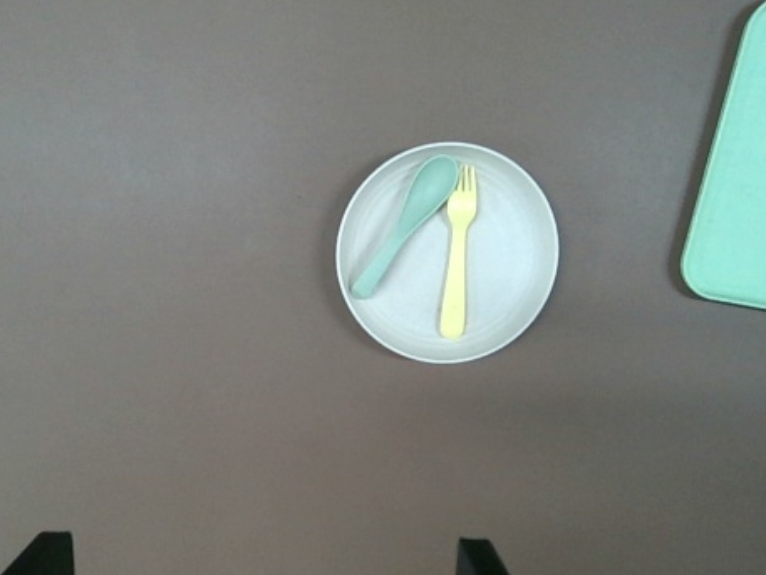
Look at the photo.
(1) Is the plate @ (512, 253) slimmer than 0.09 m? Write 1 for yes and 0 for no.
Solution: 0
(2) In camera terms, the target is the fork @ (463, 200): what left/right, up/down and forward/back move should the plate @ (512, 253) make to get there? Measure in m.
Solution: 0.047 m to the left, 0.047 m up and 0.011 m back.
